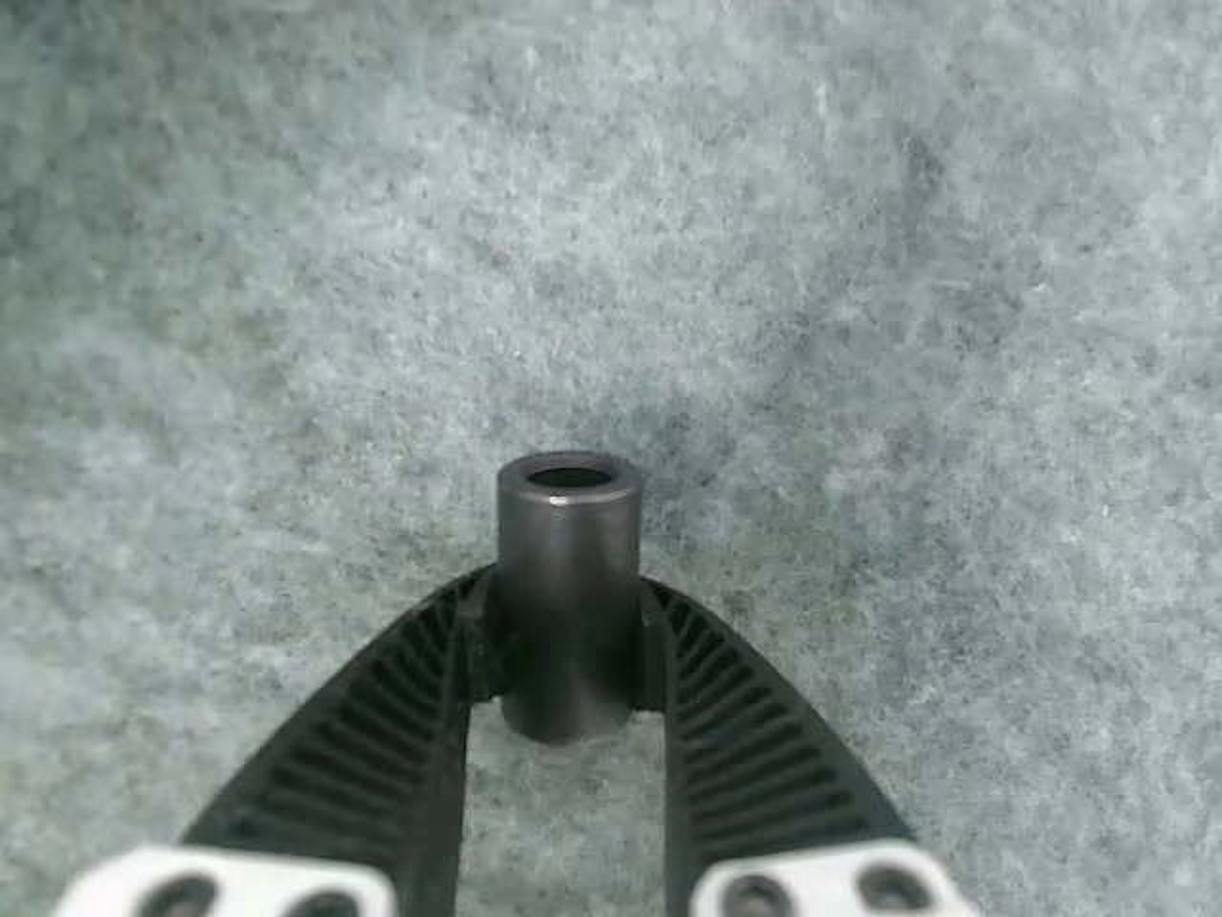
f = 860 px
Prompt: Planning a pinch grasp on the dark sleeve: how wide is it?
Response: A gripper closing on the dark sleeve needs an opening of about 19 mm.

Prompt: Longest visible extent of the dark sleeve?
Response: Based on the photo, the length of the dark sleeve is estimated at 39 mm.

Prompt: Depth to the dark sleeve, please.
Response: The distance between the lens and the dark sleeve is 109 mm.

